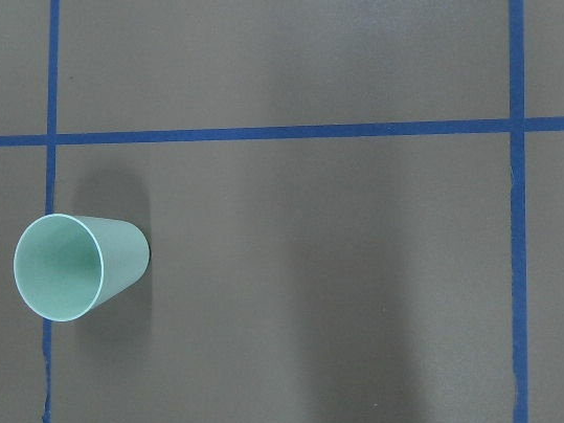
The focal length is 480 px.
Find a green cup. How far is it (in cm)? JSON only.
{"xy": [74, 262], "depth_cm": 41.6}
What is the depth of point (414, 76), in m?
0.378
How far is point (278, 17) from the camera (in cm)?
40.5
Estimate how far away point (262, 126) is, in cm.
40.7
